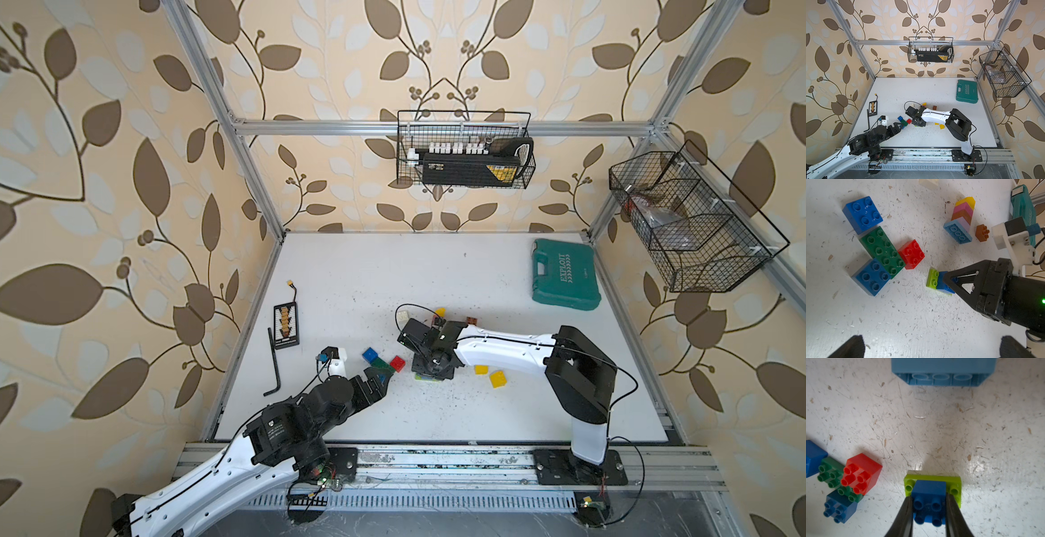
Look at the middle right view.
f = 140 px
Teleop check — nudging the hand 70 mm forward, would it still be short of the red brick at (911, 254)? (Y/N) Y
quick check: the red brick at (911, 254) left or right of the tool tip Left
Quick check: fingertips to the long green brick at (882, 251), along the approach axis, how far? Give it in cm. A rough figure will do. 11 cm
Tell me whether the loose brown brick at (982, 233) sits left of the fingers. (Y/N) N
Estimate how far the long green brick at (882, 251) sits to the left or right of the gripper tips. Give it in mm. Left 66 mm
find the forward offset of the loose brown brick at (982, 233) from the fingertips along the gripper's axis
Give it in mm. 306 mm
